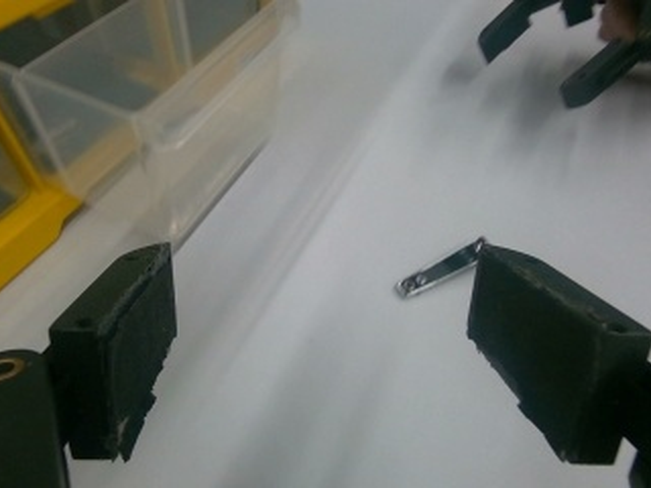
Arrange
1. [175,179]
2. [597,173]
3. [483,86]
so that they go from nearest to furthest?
[175,179] → [597,173] → [483,86]

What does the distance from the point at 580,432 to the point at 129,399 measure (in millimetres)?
76

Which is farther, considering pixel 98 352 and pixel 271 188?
pixel 271 188

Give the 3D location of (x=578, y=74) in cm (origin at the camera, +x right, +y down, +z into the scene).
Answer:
(14.9, -10.1, 27.5)

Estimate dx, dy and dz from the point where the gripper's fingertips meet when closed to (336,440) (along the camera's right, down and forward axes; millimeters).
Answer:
(6, 79, 82)

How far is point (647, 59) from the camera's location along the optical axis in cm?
27.4

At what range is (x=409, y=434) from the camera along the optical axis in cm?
20.1

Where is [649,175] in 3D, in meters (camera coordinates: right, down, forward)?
(0.218, -0.046, 0.318)

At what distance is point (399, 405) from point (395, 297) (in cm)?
5.8

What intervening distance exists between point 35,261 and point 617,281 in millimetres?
329

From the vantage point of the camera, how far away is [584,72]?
27.3 cm

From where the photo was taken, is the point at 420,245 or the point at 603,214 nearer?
the point at 420,245

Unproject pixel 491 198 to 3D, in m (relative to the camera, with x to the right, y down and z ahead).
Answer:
(0.106, -0.029, 0.295)

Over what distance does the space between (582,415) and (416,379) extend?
0.147 metres

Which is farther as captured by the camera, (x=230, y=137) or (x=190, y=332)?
(x=230, y=137)

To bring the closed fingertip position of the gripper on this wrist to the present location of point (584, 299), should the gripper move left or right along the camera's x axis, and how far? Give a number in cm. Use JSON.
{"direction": "right", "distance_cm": 4.5}

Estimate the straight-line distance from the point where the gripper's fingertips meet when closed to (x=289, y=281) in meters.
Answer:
0.132

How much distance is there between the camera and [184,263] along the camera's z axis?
0.801 ft

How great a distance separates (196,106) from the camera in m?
0.177

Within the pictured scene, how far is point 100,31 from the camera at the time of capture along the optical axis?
0.209 metres

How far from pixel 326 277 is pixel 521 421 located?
0.115m

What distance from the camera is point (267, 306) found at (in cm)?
23.3

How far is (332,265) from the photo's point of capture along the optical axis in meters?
0.252

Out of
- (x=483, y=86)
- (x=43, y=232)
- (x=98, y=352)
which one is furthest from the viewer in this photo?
(x=483, y=86)

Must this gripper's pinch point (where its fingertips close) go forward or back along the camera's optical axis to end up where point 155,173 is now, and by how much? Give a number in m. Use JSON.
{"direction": "forward", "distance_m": 0.077}

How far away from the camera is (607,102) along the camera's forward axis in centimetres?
36.8

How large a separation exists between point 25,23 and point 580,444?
262mm
